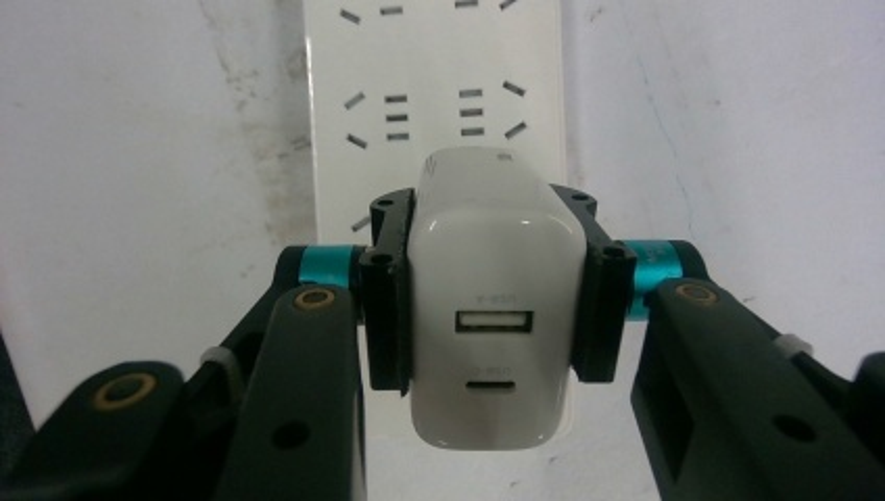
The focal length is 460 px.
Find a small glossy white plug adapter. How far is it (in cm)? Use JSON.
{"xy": [495, 234], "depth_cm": 8.2}
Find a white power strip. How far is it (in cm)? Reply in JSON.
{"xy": [437, 72], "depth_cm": 15.1}
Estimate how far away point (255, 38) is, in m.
0.186
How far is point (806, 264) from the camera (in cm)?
17.0
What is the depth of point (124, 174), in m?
0.196
